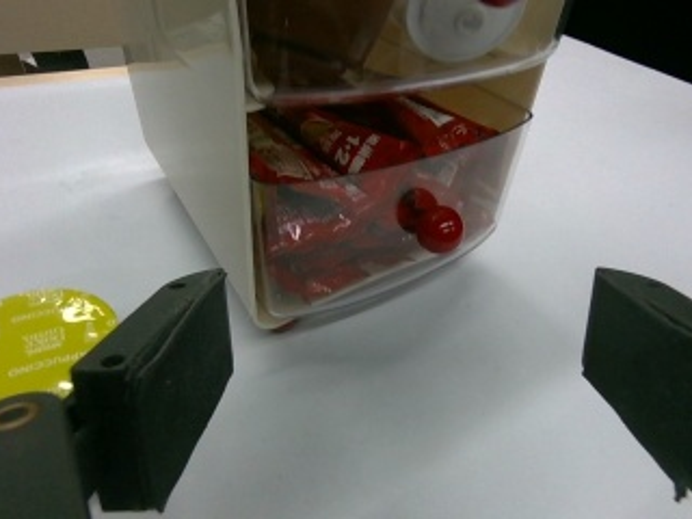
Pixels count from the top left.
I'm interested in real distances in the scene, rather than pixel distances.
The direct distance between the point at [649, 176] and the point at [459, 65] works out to 252 mm.
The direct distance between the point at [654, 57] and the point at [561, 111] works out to 792 mm.
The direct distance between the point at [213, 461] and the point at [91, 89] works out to 338 mm.
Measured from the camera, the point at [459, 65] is 149 mm away.
